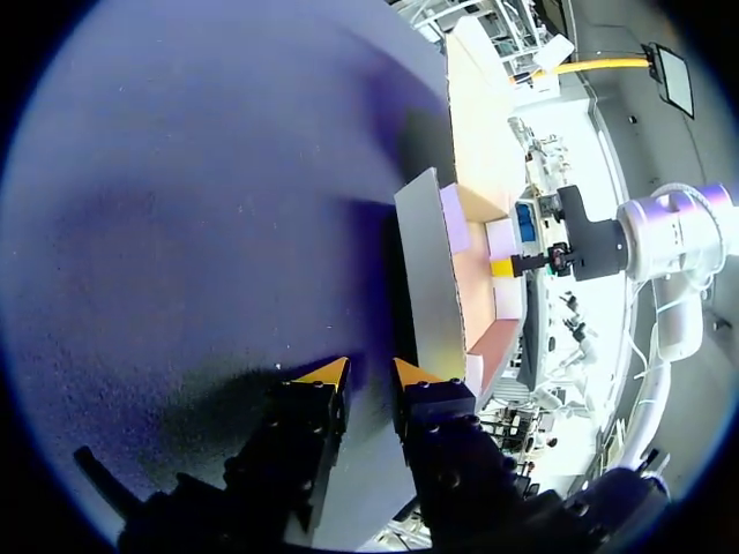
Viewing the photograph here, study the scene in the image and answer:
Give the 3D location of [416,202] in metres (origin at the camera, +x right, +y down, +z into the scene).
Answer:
(0.023, -0.035, 0.122)

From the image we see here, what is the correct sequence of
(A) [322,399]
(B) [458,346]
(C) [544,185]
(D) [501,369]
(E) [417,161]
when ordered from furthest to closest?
(C) [544,185] → (D) [501,369] → (E) [417,161] → (B) [458,346] → (A) [322,399]

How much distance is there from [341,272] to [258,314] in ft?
0.148

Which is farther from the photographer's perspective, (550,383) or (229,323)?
(550,383)

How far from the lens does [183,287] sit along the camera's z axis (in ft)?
0.206

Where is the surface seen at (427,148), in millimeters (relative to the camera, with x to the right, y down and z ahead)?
(53, -115, 204)

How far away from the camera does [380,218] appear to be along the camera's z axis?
0.140 m

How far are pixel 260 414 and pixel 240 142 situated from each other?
0.361 ft

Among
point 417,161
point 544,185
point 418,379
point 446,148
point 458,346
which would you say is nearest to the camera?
point 418,379

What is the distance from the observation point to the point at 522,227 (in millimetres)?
3670

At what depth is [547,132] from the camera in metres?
3.230

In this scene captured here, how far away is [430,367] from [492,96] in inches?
8.70

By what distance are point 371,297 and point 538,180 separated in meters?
4.586

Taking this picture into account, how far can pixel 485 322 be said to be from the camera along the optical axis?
264 mm

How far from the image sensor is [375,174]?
142mm

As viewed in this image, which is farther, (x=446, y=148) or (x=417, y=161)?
(x=446, y=148)

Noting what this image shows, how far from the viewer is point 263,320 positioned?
0.084 m

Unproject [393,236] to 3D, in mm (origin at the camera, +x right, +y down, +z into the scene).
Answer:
(13, -21, 148)

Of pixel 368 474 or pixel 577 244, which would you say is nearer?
pixel 368 474

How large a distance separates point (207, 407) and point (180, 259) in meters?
0.053

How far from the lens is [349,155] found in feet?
0.416

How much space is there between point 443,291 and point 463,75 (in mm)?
131

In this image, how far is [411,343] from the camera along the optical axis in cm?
15.1
